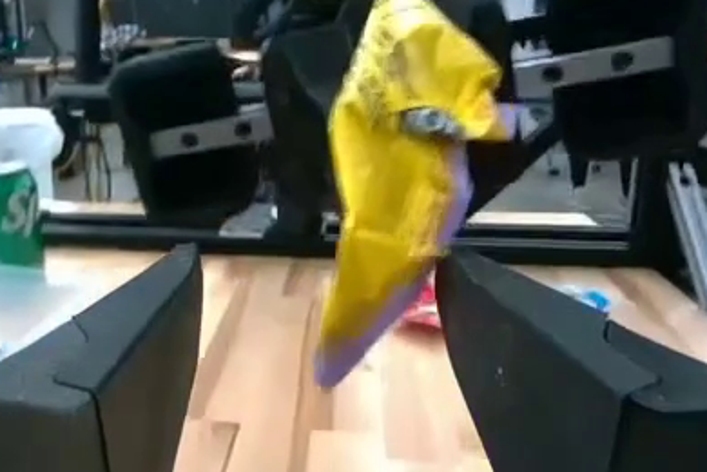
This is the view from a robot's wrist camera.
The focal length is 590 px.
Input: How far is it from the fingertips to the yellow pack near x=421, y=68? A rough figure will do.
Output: approximately 4 cm
